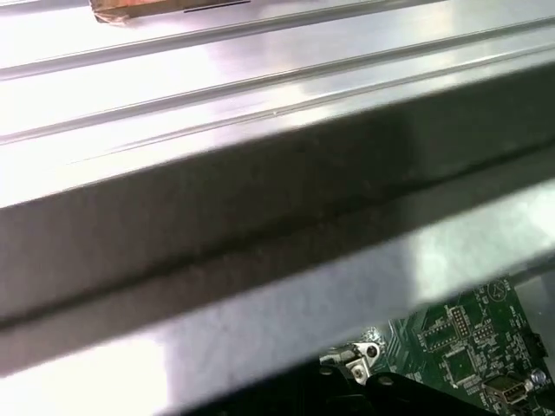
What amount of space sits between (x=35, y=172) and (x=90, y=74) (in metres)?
0.065

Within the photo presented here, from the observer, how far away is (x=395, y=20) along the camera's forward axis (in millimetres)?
241

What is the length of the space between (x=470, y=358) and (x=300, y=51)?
0.689 feet

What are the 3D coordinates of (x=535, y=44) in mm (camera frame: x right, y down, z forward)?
(195, -125, 256)

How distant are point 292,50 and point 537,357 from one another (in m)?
0.234

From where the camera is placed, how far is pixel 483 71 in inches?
9.64

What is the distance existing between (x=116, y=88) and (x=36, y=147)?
55mm

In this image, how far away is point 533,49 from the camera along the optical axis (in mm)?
255

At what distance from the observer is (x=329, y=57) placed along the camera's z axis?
0.747 feet

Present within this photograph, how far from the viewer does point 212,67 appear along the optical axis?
0.700 feet

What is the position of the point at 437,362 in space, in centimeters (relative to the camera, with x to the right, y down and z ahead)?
(8.7, 8.1, 18.2)

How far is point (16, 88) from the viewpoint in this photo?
19.2cm

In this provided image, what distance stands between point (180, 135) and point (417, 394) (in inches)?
6.86

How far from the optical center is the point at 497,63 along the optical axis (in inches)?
9.77

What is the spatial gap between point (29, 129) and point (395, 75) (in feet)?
0.746

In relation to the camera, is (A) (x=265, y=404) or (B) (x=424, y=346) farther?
(B) (x=424, y=346)

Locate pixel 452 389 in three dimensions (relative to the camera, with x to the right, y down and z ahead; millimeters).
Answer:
(94, 95, 181)

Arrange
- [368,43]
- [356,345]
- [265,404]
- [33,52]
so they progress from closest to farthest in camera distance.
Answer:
[265,404]
[356,345]
[33,52]
[368,43]

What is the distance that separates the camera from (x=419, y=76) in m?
0.236

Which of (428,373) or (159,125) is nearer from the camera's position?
(428,373)

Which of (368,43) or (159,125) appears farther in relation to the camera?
(368,43)

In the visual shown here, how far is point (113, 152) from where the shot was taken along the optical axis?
196mm

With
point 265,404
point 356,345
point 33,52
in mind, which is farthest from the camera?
point 33,52
